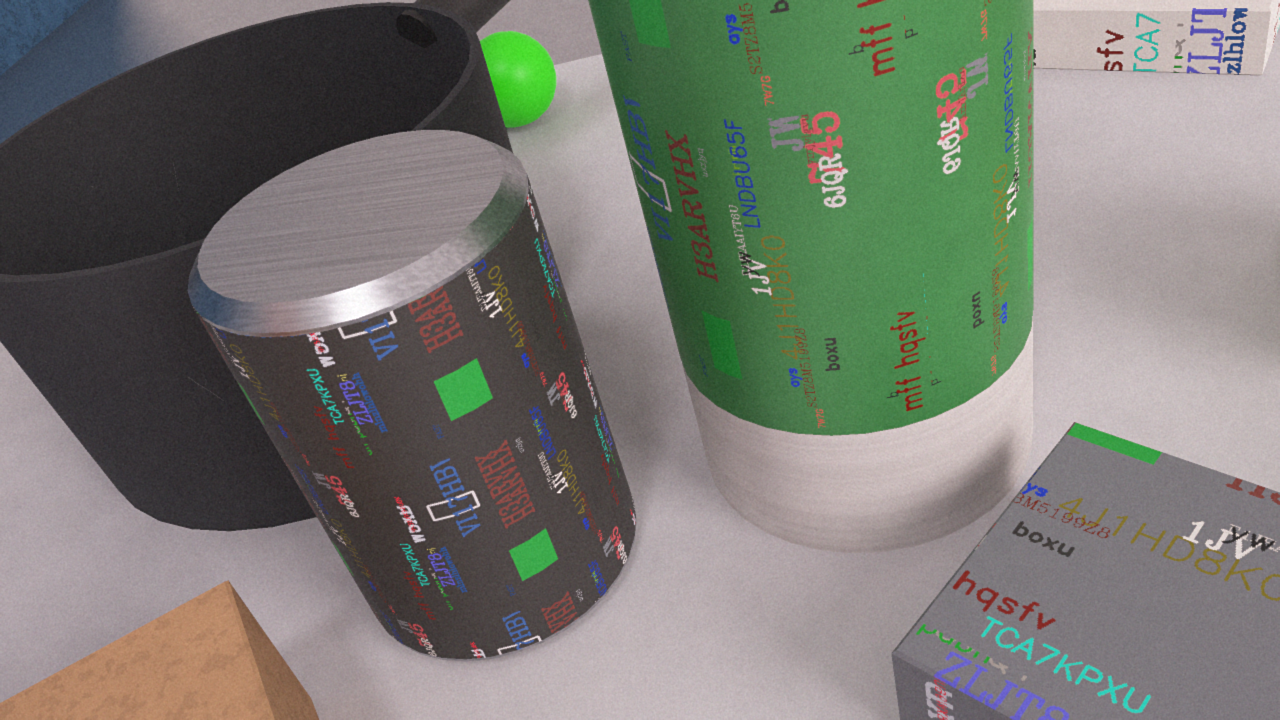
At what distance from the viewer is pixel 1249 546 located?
20.7cm

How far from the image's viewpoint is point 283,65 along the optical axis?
0.403 m

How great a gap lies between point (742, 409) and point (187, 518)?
181 mm

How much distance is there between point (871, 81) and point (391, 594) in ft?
0.510

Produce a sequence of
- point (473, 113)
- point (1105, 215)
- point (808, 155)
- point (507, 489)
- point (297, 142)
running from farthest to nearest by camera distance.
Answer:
point (297, 142) > point (1105, 215) > point (473, 113) > point (507, 489) > point (808, 155)

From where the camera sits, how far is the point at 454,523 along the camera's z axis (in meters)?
0.231

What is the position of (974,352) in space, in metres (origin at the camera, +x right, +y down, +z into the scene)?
(0.072, -0.002, 0.233)

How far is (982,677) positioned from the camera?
198 millimetres

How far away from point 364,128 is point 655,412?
18.0 centimetres

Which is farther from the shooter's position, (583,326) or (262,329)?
(583,326)

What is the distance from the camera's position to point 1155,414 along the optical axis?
27.8 cm

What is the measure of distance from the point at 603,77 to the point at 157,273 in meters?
0.306

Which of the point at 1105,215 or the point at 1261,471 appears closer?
the point at 1261,471

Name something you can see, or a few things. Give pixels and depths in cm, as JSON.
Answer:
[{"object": "can", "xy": [425, 386], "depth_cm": 21.0}]

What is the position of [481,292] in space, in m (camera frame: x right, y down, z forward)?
(-0.031, -0.013, 0.208)

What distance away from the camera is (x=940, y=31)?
0.187 metres

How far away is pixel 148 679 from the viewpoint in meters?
0.220

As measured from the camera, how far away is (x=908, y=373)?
0.229 m
